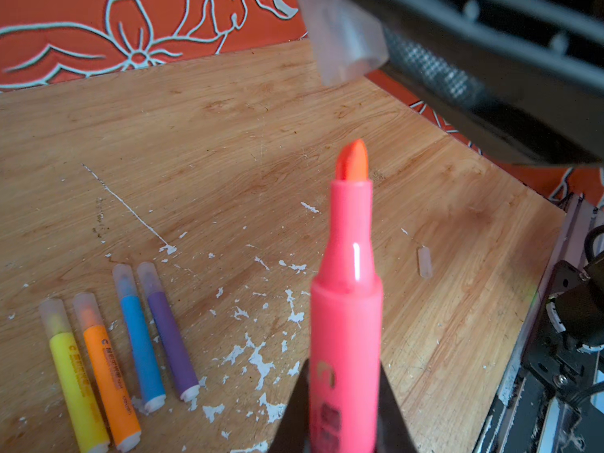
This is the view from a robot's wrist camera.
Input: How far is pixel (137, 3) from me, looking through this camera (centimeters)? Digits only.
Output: 49.8
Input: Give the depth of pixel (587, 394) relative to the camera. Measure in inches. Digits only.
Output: 10.4
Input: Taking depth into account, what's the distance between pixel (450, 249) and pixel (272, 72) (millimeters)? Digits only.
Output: 486
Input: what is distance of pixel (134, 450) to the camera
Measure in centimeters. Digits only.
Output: 23.2
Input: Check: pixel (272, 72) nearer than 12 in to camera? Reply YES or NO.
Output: NO
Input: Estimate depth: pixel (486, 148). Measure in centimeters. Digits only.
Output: 7.8
